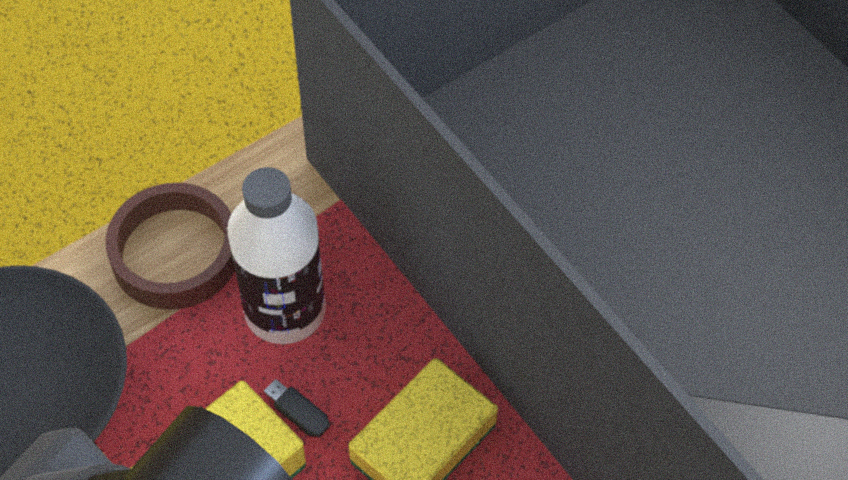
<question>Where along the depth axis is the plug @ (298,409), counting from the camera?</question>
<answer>approx. 0.997 meters</answer>
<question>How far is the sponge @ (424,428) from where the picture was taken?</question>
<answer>approx. 0.968 meters</answer>
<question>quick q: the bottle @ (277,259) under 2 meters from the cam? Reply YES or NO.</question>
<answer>YES</answer>
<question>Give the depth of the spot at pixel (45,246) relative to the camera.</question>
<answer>approx. 1.801 meters</answer>
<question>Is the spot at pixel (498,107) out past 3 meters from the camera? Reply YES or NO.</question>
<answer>NO</answer>
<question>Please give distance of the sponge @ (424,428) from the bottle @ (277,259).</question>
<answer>approx. 0.148 meters</answer>
